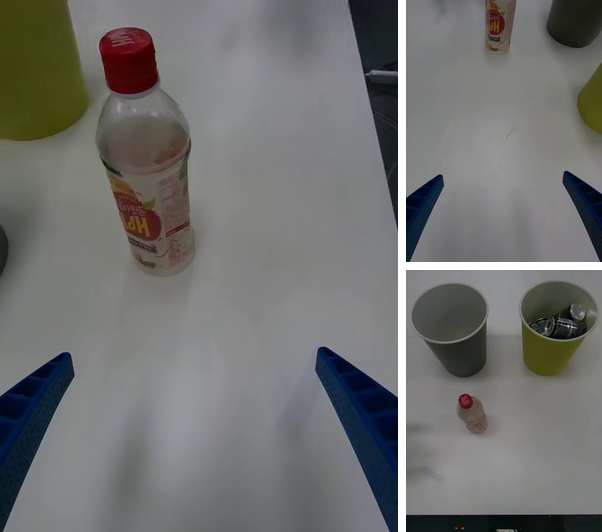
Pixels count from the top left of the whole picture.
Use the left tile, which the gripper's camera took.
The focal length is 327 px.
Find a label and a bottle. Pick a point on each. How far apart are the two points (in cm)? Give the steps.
Label: at (150, 222), depth: about 26.5 cm
Bottle: at (146, 170), depth: about 22.2 cm
Difference across the image: about 2.9 cm
Depth difference = 26.5 - 22.2 = 4.3 cm
Distance = sqrt(difference across the image^2 + depth difference^2) = sqrt(2.9^2 + 4.3^2) = 5.2 cm
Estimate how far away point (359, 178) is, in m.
0.414
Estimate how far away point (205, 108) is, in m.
0.489
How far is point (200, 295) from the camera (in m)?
0.332
